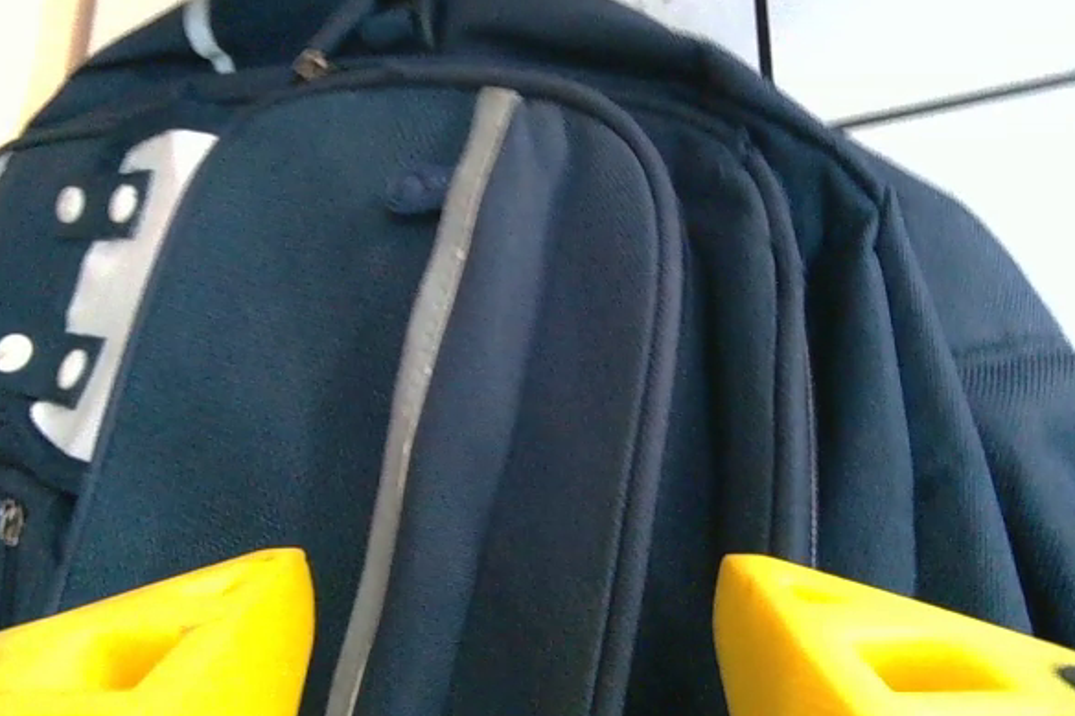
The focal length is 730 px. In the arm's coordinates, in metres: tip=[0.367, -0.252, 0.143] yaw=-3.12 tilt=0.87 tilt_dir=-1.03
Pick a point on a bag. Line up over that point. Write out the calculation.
Bag: pixel (466, 291)
Spot straight below the gripper: (634, 574)
Gap right in the picture ≈ -0.034 m
Gap up in the picture ≈ 0.057 m
Picture right, in the arm's axes = (cos(yaw), sin(yaw)) = (cos(-3.12), sin(-3.12)) = (-1.000, -0.022)
Picture up, in the arm's axes = (-sin(yaw), cos(yaw)) = (0.022, -1.000)
Move = gap right × picture right + gap up × picture up = -0.034 × (-1.000, -0.022) + 0.057 × (0.022, -1.000) = (0.035, -0.056) m
New position = tip + move = (0.367, -0.252) + (0.035, -0.056) = (0.402, -0.308) m
Length of the move = √(0.035² + (-0.056)²) = 0.066 m
Lined up before moving (within 0.02 m)? 0.066 ≥ 0.02, so no
